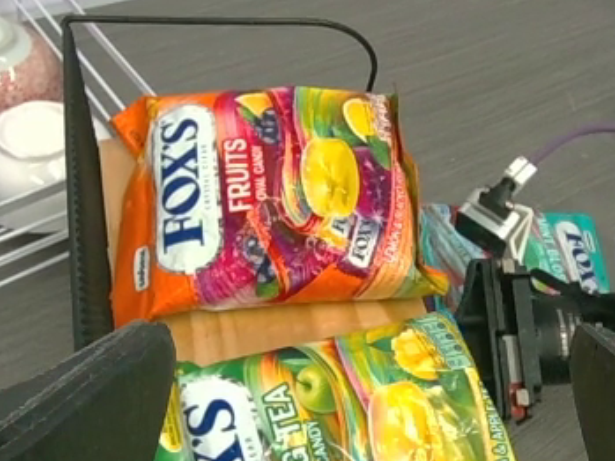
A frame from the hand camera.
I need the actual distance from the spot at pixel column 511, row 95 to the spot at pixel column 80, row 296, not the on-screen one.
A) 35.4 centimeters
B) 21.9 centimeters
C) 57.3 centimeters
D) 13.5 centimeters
C) 57.3 centimeters
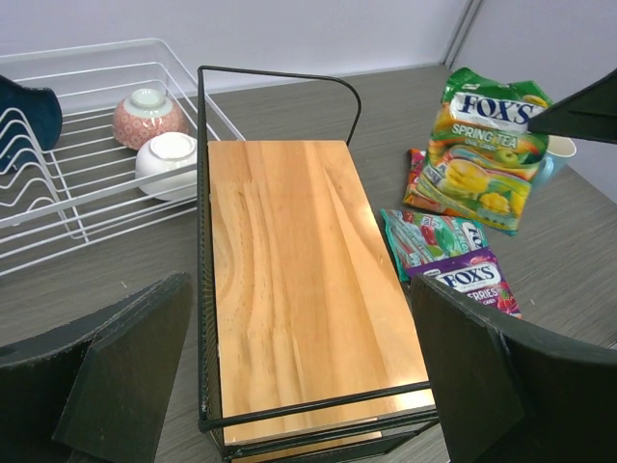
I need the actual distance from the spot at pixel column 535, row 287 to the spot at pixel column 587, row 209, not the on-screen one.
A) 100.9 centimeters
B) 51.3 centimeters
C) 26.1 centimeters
C) 26.1 centimeters
